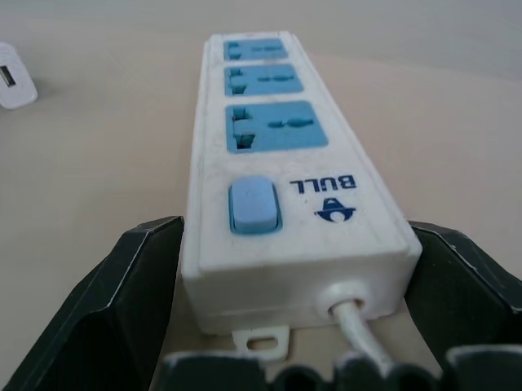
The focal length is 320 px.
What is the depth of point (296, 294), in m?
0.080
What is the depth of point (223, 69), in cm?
15.2
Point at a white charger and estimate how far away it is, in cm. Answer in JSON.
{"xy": [298, 232], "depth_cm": 7.8}
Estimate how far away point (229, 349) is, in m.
0.090
